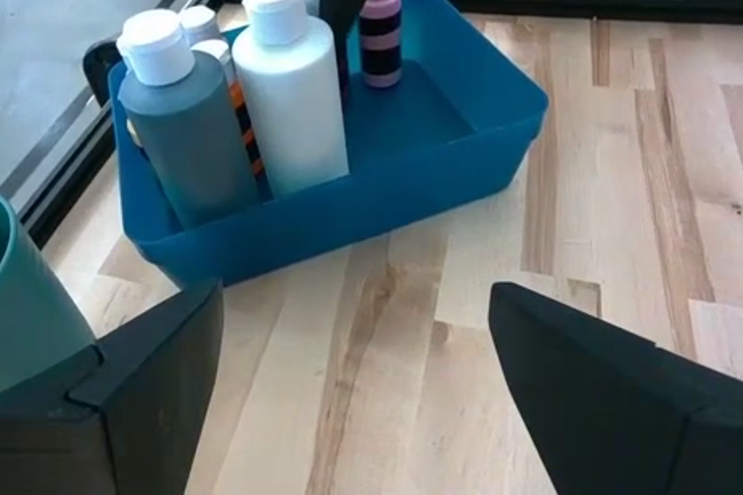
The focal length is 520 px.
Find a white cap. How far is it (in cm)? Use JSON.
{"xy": [153, 47], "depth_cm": 21.4}
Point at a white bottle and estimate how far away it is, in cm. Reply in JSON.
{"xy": [285, 61], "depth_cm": 23.6}
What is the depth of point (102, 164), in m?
0.413
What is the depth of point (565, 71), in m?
0.414
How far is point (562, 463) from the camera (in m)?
0.082
